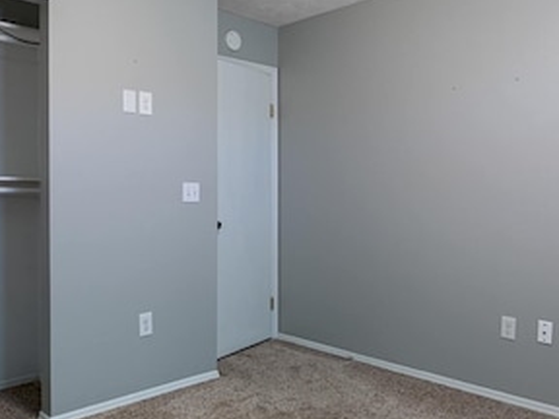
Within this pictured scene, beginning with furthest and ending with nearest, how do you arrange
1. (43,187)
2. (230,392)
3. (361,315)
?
1. (361,315)
2. (230,392)
3. (43,187)

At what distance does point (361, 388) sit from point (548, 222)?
4.51 feet

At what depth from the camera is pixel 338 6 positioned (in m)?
3.61

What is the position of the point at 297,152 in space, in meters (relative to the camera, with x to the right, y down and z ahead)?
(0.13, -0.43, 3.93)

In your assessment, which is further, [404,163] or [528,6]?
[404,163]

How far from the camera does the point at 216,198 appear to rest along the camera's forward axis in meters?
3.24

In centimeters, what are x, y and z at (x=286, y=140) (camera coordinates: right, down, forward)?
(5, -53, 400)

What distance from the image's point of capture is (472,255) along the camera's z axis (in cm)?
304

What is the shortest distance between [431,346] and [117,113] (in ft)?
7.48

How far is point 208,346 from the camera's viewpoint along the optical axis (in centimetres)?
320

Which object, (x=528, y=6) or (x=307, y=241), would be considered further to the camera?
(x=307, y=241)

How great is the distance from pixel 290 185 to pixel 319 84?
0.78m

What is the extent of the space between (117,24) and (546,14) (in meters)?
2.23

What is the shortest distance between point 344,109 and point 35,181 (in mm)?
2032

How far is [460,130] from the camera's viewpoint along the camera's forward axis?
307cm

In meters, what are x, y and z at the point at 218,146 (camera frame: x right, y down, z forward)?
(-0.42, -0.43, 3.55)

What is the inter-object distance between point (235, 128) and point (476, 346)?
2.10 meters

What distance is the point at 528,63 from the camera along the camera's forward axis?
2792 millimetres

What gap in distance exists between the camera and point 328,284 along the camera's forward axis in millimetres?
3764

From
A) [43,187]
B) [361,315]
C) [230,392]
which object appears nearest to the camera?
[43,187]

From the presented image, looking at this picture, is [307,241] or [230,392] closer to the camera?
[230,392]

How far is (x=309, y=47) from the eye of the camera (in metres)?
3.82

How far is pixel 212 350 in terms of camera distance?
10.6 ft
